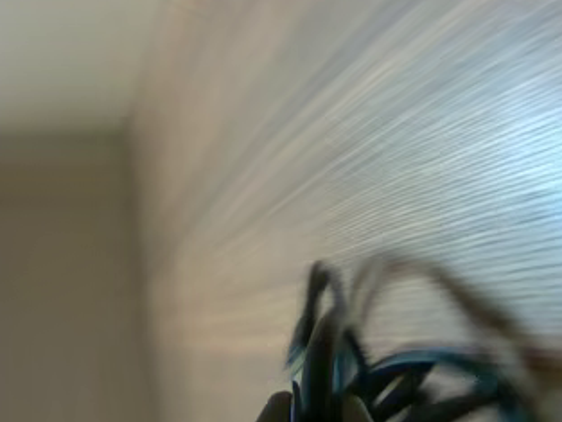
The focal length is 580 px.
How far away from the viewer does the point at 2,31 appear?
665 mm

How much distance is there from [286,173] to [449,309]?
0.17 metres

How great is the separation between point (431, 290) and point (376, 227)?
49 mm

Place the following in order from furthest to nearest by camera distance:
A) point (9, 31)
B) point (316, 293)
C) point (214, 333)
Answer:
point (9, 31) → point (214, 333) → point (316, 293)

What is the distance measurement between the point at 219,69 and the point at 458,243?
0.31m

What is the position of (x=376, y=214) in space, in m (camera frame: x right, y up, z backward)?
(0.048, -0.002, -0.286)

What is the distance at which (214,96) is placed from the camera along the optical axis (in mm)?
512

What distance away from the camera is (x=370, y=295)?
0.980ft

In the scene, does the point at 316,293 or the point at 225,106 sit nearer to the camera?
the point at 316,293

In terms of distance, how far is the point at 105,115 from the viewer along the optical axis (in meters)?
0.94

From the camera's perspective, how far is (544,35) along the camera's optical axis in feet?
0.60

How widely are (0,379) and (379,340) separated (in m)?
0.78

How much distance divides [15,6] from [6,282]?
0.47m

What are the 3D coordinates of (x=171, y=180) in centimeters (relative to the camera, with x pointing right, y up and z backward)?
(-12.6, 3.6, -69.0)

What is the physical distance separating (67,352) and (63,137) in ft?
1.14

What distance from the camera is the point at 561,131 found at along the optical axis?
0.590ft

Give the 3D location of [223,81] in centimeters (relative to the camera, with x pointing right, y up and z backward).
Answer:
(-4.6, 10.6, -48.2)

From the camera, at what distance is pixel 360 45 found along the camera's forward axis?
0.29 metres

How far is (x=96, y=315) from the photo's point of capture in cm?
95.5

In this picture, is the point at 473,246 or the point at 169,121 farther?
the point at 169,121

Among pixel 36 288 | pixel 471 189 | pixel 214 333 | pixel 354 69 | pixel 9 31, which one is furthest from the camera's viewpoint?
pixel 36 288

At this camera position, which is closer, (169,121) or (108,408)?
(169,121)

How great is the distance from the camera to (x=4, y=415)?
0.89 m
